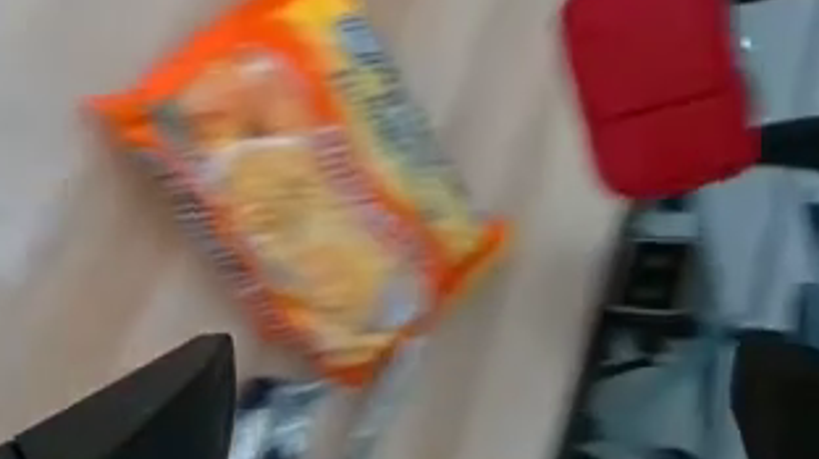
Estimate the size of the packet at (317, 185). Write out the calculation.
Real size ≈ 13.6 cm
Edge pixels: (208, 29), (419, 330)
Size in pixels = √((419 - 208)² + (330 - 29)²) = 368 px
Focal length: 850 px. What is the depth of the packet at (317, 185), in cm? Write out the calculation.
Depth = focal length · real size / size in pixels = 850 · 13.6 / 368 = 31.4 cm
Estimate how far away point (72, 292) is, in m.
0.275
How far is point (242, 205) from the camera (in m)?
0.285
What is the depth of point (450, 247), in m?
0.339
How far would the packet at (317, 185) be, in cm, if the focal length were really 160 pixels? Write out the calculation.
Depth = focal length · real size / size in pixels = 160 · 13.6 / 368 = 5.9 cm
